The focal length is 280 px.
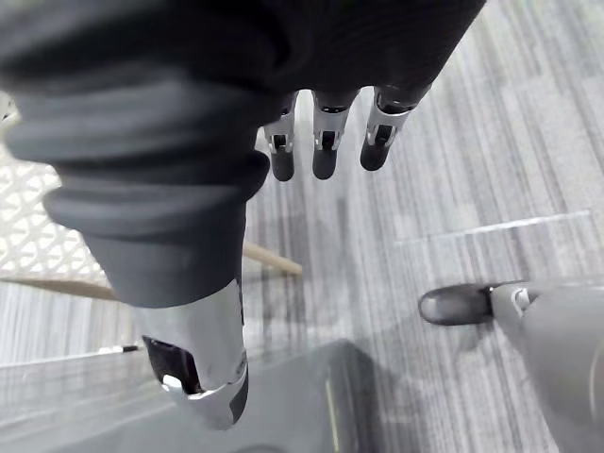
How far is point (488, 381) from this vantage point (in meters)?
0.465

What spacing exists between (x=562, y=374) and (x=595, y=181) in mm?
498

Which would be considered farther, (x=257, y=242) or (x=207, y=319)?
(x=257, y=242)

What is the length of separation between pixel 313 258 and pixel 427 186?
27.3 centimetres

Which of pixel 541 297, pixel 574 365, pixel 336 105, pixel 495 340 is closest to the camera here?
pixel 336 105

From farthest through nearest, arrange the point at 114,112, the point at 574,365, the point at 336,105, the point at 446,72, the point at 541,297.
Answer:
the point at 446,72 > the point at 541,297 > the point at 574,365 > the point at 336,105 > the point at 114,112

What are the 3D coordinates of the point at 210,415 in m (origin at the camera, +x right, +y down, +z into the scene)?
(-0.020, 0.044, 0.070)

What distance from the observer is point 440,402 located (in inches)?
19.03

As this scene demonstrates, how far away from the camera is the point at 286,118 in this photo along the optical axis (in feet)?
0.437

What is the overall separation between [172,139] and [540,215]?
63.4cm

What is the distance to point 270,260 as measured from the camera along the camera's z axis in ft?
1.702

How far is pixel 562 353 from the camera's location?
0.550 ft

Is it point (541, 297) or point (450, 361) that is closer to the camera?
point (541, 297)

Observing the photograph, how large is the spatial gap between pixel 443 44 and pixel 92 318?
1.083m

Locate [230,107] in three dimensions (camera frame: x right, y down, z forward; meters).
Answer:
(-0.009, -0.019, 0.042)

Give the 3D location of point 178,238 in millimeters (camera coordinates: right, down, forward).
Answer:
(-18, 0, 44)

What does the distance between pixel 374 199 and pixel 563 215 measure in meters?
0.317

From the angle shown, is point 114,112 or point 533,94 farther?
point 533,94

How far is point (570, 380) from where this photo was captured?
0.517 feet

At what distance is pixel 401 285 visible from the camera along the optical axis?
1.794 ft

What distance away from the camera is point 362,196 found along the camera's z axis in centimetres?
61.5

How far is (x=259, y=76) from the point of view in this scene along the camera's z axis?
0.046 m

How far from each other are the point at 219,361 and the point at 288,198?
632 mm
